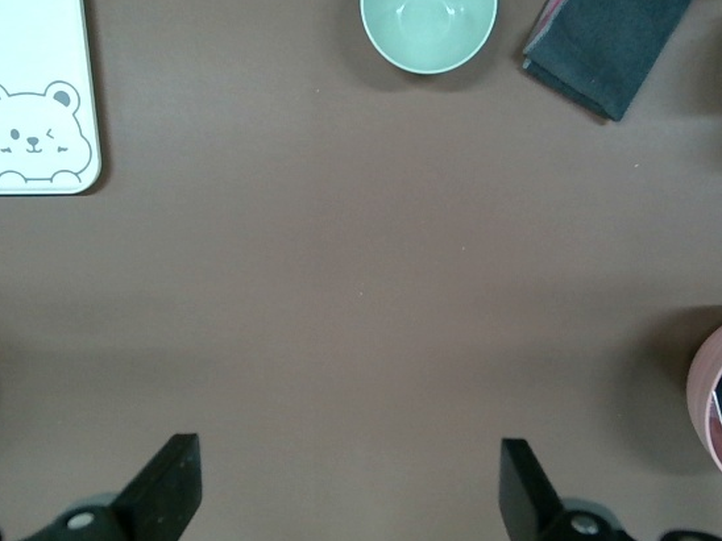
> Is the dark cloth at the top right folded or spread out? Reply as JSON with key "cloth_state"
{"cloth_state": "folded"}
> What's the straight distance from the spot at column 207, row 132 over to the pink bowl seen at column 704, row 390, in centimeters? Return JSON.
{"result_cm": 54.4}
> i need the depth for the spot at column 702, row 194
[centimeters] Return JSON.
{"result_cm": 50.3}
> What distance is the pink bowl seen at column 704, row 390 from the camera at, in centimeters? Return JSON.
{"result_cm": 46.2}
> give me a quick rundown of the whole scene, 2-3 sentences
A plain grey-brown surface with most of the middle left clear. Along the top there's a white board with a winking bear drawing, a mint green bowl and a folded dark teal cloth, and a pink round container is cut off at the right edge. Two black gripper fingers come in from the bottom.
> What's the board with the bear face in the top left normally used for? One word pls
Cutting
